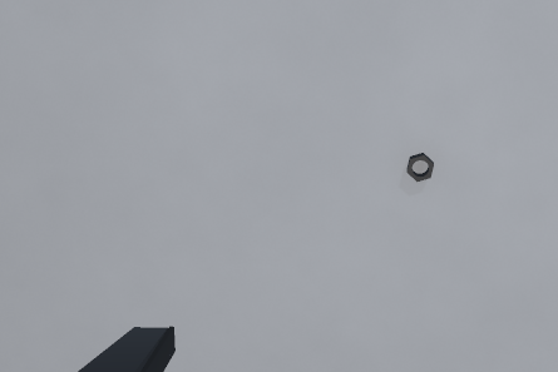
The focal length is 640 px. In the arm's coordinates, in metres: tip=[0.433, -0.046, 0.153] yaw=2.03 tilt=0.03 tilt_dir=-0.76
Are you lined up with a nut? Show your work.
Nut: pixel (421, 175)
Spot straight below the gripper: (400, 199)
Error right in the image ~ 0.009 m
Error up in the image ~ 0.011 m
Image right, in the arm's axes = (cos(yaw), sin(yaw)) = (cos(2.03), sin(2.03)) = (-0.443, 0.896)
Image up, in the arm's axes = (-sin(yaw), cos(yaw)) = (-0.896, -0.443)
Move = error right * image right + error up * image up = 0.009 * (-0.443, 0.896) + 0.011 * (-0.896, -0.443) = (-0.014, 0.003) m
New position = tip + move = (0.433, -0.046) + (-0.014, 0.003) = (0.419, -0.043) m
Distance to move = sqrt((-0.014)**2 + 0.003**2) = 0.014 m
Lined up (within 0.02 m)? 0.014 < 0.02, so yes
